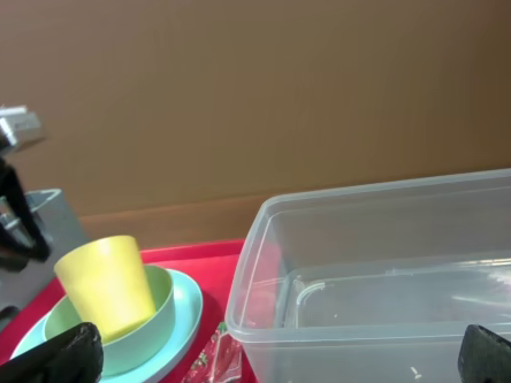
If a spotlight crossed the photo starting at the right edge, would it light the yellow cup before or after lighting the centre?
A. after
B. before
A

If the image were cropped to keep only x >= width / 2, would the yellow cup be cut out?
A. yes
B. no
A

